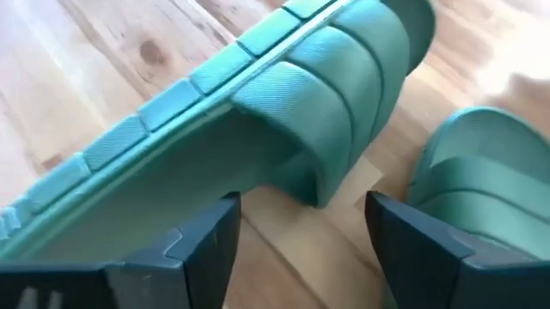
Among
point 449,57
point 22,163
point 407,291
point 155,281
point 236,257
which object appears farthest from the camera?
point 449,57

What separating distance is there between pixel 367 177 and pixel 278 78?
11.5 centimetres

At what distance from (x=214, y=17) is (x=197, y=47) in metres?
0.04

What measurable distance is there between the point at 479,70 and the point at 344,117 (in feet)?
0.63

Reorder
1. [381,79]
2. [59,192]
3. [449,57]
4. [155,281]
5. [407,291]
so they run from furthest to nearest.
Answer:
[449,57]
[381,79]
[59,192]
[407,291]
[155,281]

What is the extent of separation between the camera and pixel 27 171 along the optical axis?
194mm

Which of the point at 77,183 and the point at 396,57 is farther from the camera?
the point at 396,57

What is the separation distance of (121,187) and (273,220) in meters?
0.10

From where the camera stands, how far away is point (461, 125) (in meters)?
0.18

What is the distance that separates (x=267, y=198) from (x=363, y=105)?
0.09 meters

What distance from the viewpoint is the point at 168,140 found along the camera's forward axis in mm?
105

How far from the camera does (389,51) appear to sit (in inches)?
4.90

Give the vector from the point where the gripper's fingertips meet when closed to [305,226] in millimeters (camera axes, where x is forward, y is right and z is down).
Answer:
(71, 6, 27)

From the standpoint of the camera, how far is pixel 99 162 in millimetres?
102

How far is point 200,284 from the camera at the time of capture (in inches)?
2.61

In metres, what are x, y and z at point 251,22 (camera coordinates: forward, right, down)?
(0.254, -0.026, -0.122)

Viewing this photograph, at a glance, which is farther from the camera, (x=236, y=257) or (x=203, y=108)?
(x=236, y=257)

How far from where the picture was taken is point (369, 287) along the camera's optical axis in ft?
0.54

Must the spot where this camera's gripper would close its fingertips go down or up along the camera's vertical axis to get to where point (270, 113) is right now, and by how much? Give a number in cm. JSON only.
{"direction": "up", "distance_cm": 3.4}

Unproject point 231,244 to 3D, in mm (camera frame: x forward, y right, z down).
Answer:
(89, -16, 29)

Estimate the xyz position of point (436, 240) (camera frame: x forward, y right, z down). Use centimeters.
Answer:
(6.6, 3.7, 2.1)

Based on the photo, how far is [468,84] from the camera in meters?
0.23

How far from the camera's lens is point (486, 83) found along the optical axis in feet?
0.74

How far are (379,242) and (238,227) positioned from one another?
48 millimetres

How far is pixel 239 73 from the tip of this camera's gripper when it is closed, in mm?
57

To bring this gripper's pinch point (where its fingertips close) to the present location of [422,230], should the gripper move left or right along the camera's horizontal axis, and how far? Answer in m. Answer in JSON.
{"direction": "right", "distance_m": 0.026}

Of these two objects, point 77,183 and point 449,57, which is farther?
point 449,57
